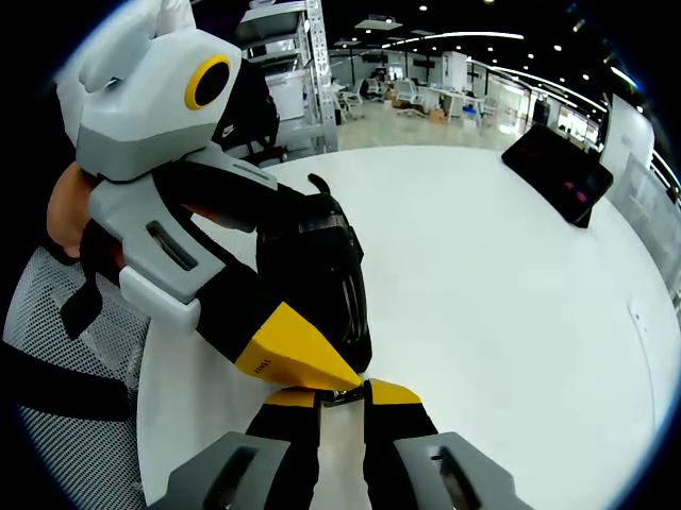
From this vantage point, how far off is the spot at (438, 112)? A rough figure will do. 119in.
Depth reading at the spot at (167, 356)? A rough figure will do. 5in.
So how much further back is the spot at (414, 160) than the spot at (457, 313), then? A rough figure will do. 7in.
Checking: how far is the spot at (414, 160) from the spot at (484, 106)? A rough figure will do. 193in.
